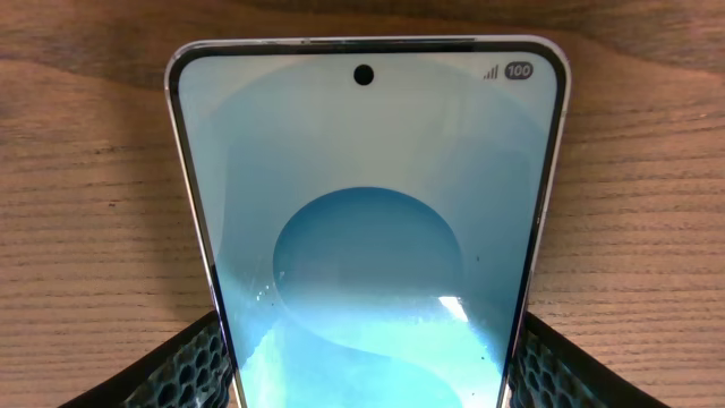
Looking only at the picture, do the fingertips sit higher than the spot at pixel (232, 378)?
yes
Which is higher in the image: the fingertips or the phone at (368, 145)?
the phone at (368, 145)
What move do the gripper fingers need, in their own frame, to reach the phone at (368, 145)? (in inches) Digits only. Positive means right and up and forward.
(+0.1, +2.0, -0.1)
